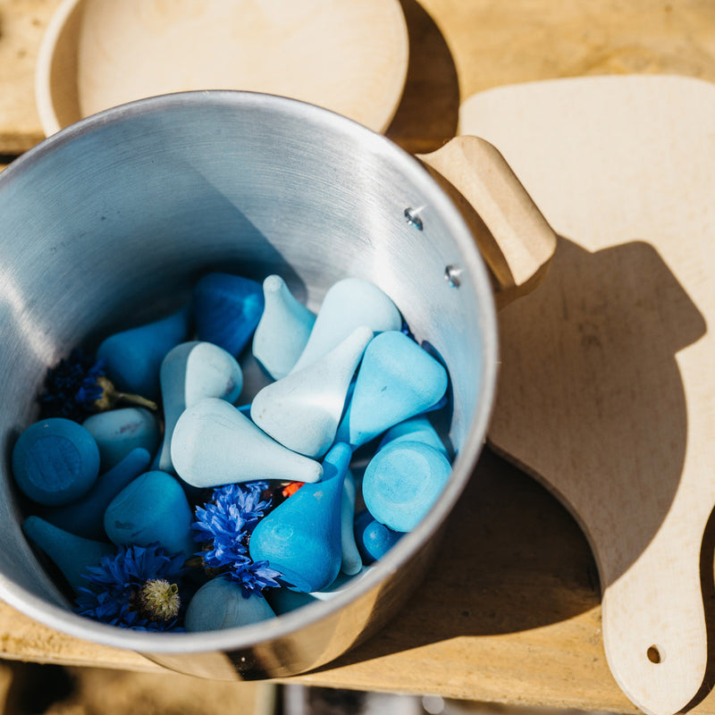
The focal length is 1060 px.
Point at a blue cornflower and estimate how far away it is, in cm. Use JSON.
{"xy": [234, 534], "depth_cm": 25.6}
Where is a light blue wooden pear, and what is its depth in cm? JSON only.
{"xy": [306, 528], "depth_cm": 25.1}
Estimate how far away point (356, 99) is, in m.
0.322
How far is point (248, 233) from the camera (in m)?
0.300
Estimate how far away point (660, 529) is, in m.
0.288
